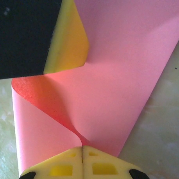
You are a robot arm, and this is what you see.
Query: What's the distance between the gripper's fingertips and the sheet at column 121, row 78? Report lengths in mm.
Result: 52
